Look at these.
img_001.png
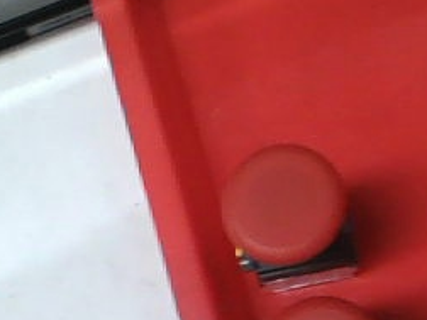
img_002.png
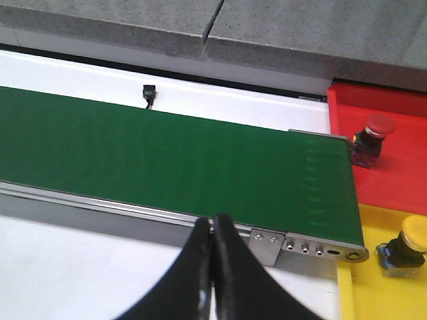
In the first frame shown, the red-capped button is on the right.
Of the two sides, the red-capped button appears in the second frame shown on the right.
